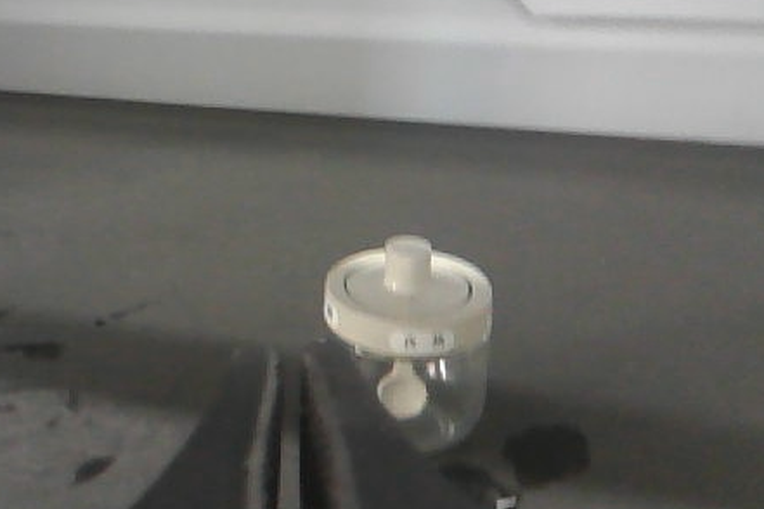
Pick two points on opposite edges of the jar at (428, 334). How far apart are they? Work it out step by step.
True size ≈ 9.8 cm
Endpoints: (373, 249), (480, 413)
Size in the image = sqrt((480 - 373)^2 + (413 - 249)^2) = 196 px
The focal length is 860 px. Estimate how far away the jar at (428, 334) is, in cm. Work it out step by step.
Distance from the camera = focal length * true size / size in the image = 860 * 9.8 / 196 = 43.0 cm
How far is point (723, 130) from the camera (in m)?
0.91
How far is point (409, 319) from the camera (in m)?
0.40
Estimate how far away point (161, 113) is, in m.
1.04
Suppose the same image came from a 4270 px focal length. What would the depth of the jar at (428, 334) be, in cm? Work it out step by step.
Distance from the camera = focal length * true size / size in the image = 4270 * 9.8 / 196 = 213.5 cm
